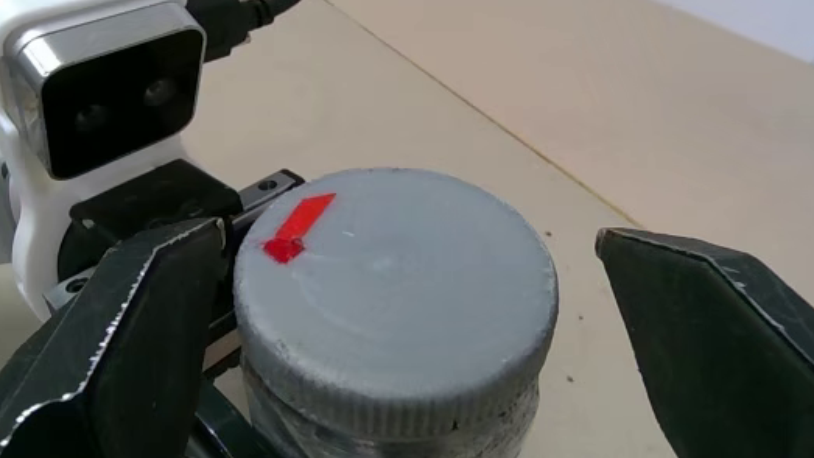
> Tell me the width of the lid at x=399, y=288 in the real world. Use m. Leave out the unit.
0.048
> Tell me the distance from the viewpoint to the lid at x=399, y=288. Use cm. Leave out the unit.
9.2
